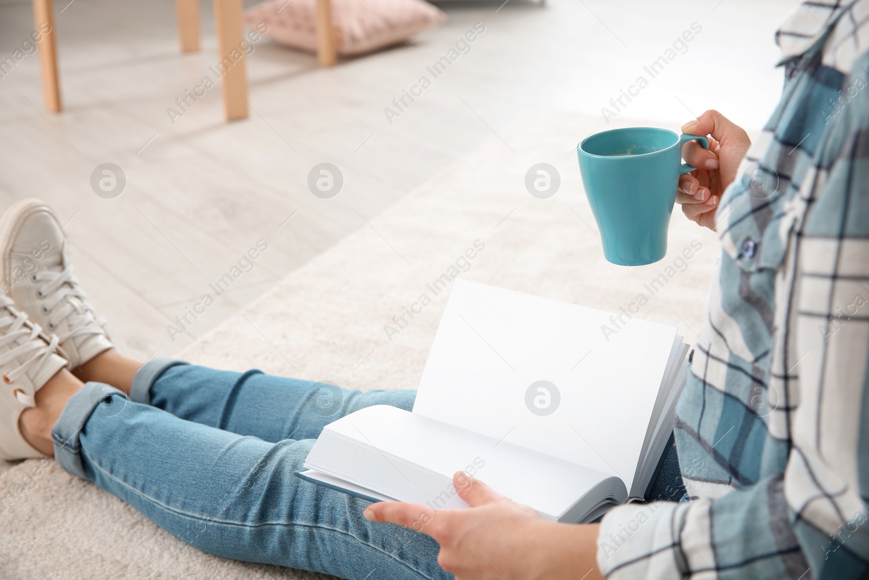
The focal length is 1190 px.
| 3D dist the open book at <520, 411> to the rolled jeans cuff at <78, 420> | 15.9 inches |
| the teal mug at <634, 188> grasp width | 2.7 inches |
